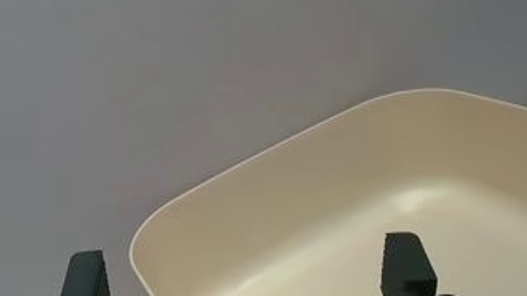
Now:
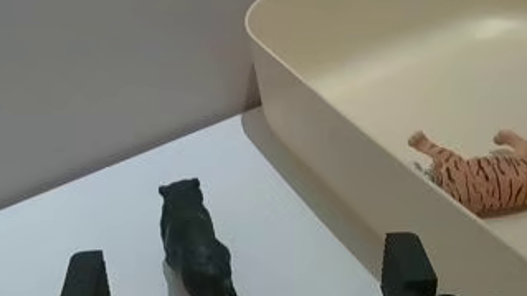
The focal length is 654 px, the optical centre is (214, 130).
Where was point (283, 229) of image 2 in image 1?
out of view
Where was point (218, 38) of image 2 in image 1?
[113, 263]
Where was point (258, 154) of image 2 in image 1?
out of view
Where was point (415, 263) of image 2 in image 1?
on the gripper
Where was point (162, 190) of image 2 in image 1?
out of view
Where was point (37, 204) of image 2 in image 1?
out of view
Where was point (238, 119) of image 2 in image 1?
out of view
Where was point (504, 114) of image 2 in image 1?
out of view
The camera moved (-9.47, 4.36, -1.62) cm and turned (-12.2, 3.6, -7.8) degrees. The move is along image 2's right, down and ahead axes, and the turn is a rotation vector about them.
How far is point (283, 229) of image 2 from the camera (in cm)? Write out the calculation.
Same point in image 1: out of view, so can't triangulate
Depth ≈ 35.7 cm
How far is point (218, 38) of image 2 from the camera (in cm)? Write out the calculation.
Same point in image 1: (113, 263)
Lens distortion: small
Without the rotation = (113, 263) rotated by (12.2, -3.6, 7.8) degrees = (65, 106)
Parallax in x = 65 − 218 = -153 px
Pixels from centre = 65 − 214 = -149 px
Depth = (focal length × move right − pixels from centre × move ahead) ÷ parallax = (654 × (-9.47) − (-149) × (-1.62)) ÷ (-153) = (-6193.38 − 241.38) ÷ (-153) = -6434.76 ÷ (-153) = 42.1 cm
